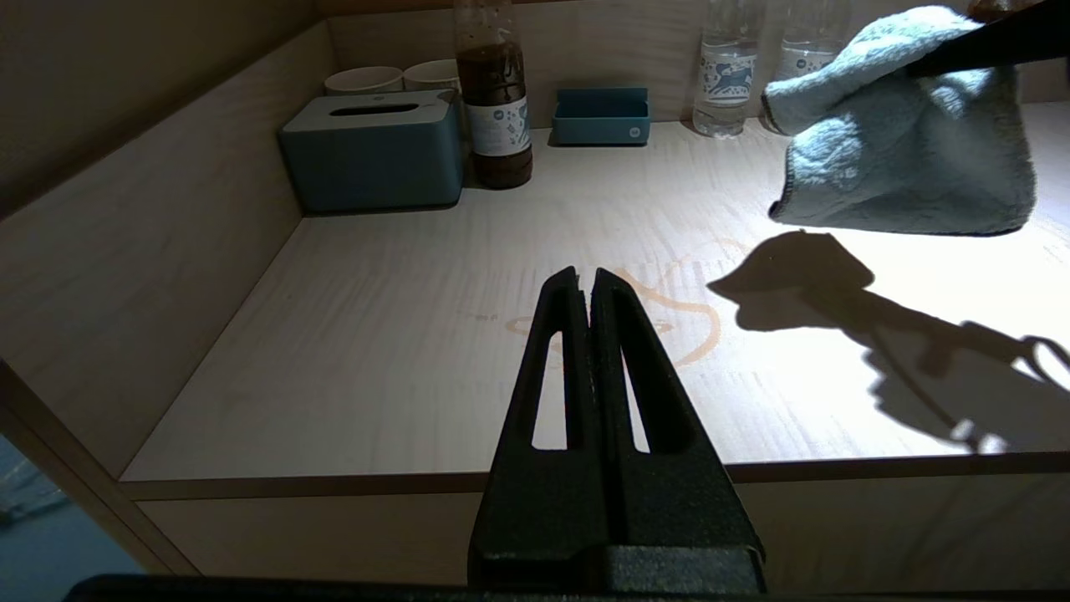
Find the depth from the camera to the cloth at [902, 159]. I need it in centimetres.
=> approx. 30.2 cm
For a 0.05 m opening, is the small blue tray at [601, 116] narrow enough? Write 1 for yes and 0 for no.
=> 0
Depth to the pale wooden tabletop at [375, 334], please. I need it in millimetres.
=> approx. 415 mm
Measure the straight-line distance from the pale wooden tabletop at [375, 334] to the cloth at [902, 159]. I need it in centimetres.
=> approx. 36.1 cm
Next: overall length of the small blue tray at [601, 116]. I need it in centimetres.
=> approx. 12.0 cm
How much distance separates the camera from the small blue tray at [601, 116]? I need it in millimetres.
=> approx. 673 mm
